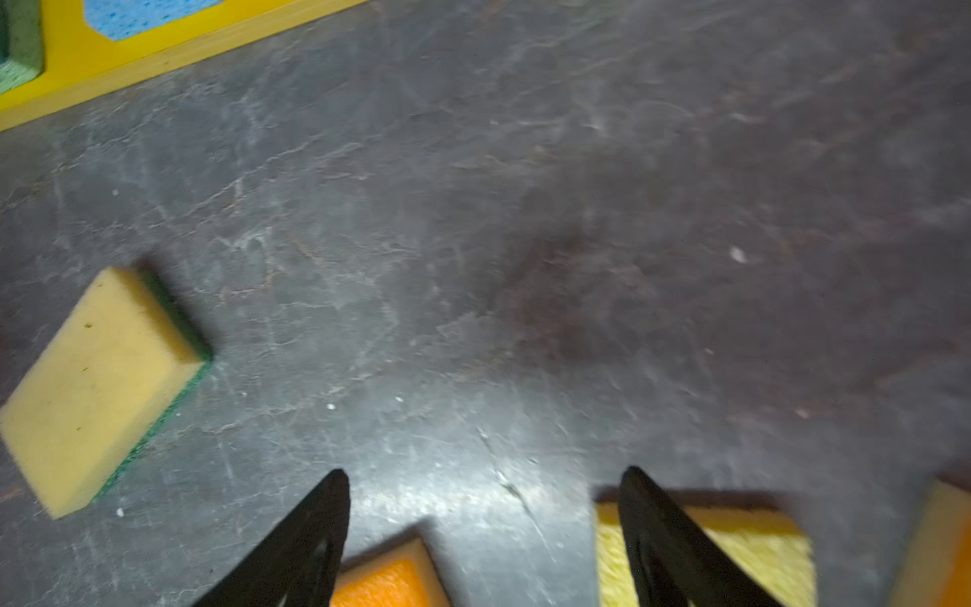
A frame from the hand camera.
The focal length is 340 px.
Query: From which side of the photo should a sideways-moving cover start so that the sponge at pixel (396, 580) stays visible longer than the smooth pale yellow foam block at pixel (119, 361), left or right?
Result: Left.
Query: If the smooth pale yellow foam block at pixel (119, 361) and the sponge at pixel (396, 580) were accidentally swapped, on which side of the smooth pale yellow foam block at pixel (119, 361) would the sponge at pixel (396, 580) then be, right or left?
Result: Left.
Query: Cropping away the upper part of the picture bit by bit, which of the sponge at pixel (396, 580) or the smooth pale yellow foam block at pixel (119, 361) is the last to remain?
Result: The sponge.
